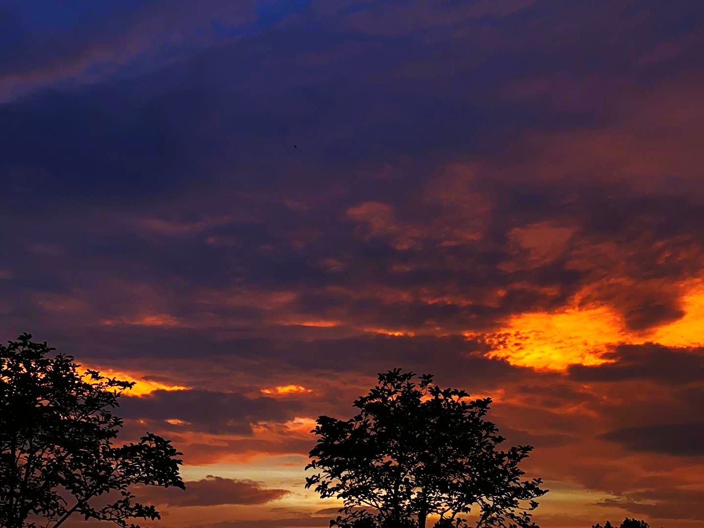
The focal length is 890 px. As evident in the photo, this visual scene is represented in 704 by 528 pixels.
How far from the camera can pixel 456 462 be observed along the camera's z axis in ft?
141

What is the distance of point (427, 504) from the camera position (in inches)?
1676

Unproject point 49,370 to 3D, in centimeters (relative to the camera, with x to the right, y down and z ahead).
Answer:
(-1314, 465, 3905)

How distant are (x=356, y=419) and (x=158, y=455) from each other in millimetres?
10371

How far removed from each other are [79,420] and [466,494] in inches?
721

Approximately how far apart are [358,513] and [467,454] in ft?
19.9

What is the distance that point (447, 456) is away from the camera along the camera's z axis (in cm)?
4316

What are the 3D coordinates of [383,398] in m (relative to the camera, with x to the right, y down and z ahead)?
(1.57, 6.77, 44.82)

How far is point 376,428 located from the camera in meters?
43.9

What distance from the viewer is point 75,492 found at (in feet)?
125

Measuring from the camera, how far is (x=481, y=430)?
144 ft

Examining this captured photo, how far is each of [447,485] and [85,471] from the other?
16.7 metres

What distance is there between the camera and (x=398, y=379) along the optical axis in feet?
148

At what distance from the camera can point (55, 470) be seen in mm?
38190

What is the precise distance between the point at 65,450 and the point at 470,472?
1877 centimetres

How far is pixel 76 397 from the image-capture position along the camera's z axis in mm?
39300

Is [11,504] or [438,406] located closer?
[11,504]

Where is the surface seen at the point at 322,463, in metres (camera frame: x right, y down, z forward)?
(-1.44, 9.75, 43.46)

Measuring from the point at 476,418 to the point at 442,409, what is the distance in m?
1.73
